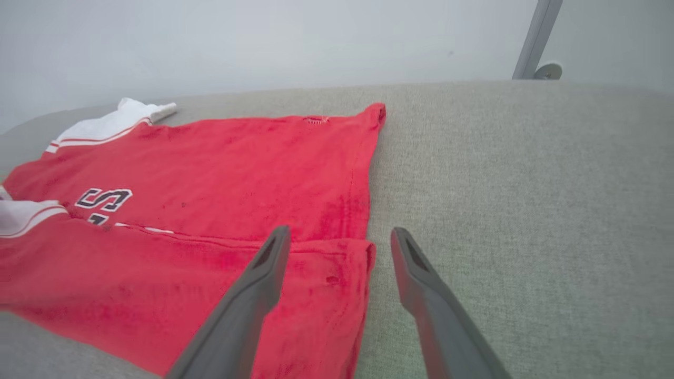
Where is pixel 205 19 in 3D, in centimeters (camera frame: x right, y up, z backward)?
(-21.7, 27.9, -42.0)

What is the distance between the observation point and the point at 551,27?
364mm

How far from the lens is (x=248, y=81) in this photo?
50.3cm

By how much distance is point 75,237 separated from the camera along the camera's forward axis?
21.2cm

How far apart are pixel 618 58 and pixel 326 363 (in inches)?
23.51

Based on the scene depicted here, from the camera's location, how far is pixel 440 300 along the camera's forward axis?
7.7 centimetres

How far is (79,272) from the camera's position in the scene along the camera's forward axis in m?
0.189

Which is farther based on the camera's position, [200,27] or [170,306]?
[200,27]

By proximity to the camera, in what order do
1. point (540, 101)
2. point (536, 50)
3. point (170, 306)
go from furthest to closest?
1. point (536, 50)
2. point (540, 101)
3. point (170, 306)

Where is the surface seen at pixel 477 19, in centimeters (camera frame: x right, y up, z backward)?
(20.3, 24.2, -36.4)

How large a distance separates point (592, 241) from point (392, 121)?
174 mm

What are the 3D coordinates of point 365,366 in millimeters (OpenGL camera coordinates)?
(16, -98, -140)

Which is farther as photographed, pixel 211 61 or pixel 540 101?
pixel 211 61

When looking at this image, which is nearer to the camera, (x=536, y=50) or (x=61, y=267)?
(x=61, y=267)

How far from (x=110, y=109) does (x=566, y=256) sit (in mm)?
588

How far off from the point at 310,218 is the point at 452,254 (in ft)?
0.322

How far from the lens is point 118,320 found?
17.0 centimetres

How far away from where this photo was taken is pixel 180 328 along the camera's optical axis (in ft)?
0.524

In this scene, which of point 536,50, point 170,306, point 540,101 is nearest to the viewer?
point 170,306

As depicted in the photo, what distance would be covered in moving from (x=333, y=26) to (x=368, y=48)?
0.066 m

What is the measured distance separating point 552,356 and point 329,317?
0.383ft

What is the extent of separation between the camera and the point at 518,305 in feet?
0.470

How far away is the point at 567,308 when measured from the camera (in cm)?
13.8
